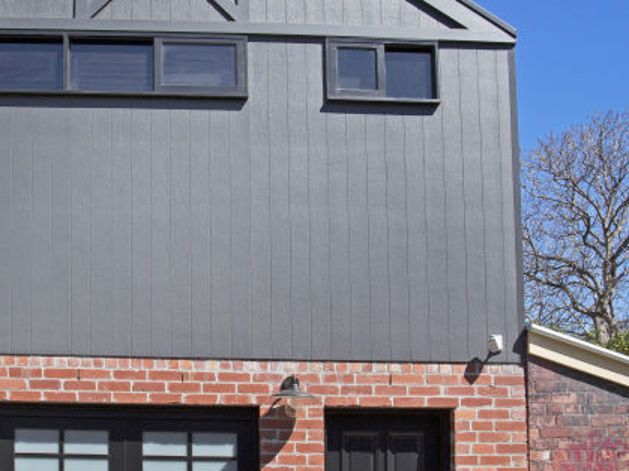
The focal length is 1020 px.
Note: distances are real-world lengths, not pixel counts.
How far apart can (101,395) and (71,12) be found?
3.03m

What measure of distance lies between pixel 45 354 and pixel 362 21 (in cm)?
365

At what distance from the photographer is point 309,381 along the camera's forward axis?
307 inches

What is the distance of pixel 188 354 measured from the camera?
7712 mm

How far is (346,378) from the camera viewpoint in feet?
25.7

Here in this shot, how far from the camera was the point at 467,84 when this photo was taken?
831 cm

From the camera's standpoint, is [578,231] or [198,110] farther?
[578,231]

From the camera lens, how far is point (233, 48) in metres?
8.06

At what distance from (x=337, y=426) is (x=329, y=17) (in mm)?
3266

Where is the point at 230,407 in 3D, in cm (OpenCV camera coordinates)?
(-65, 132, 779)

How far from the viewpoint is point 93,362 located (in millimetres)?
7612

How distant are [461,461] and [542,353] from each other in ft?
3.45

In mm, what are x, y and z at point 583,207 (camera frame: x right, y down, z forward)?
(6766, -710, 26502)

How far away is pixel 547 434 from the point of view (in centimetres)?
802

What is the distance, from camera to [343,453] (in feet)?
26.3

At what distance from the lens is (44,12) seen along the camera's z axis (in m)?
7.94

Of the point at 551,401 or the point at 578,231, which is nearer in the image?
the point at 551,401

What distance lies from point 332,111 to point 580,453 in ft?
10.8

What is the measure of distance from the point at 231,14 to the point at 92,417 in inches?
132

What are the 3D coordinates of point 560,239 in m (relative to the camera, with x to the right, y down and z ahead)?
(6.21, 0.09, 26.50)
